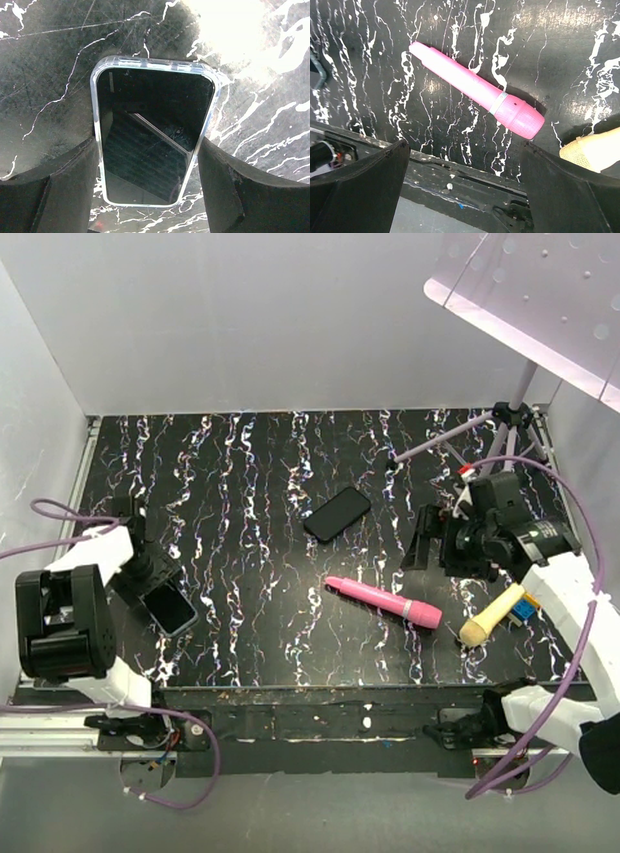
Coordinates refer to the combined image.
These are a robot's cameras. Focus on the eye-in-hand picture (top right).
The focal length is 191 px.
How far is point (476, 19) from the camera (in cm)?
27.1
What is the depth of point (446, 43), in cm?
30.0
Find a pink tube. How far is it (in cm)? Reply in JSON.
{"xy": [475, 94], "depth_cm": 27.3}
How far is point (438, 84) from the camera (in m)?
0.33
